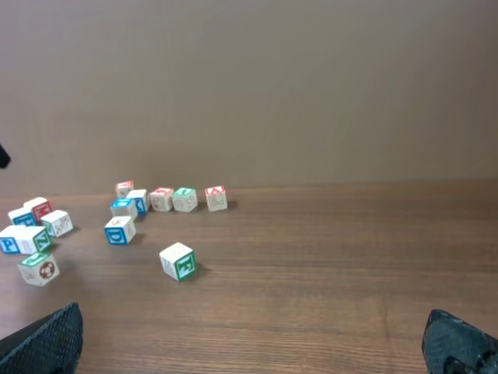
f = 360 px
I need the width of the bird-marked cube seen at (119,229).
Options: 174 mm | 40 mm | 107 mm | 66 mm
40 mm
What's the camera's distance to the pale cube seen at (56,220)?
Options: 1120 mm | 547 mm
547 mm
